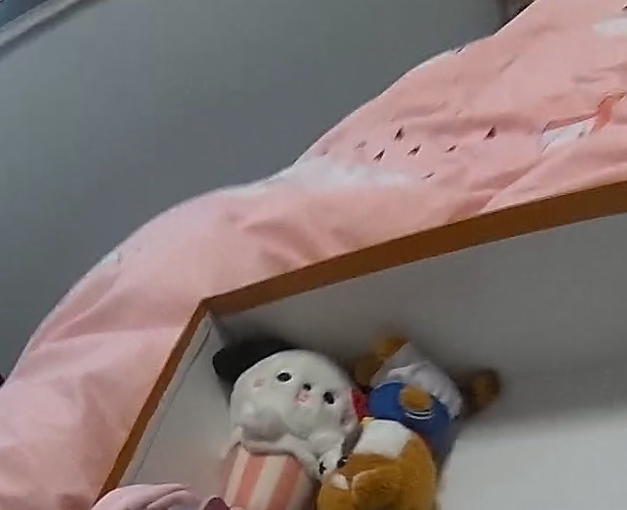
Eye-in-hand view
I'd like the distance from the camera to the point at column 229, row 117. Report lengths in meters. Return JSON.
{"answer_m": 1.599}
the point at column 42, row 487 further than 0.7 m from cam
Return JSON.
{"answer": false}
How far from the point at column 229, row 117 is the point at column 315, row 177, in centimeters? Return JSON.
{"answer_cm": 101.0}
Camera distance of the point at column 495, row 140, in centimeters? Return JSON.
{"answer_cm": 62.2}
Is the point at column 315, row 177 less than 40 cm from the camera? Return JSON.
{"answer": false}
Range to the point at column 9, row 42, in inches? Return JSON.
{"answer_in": 50.9}
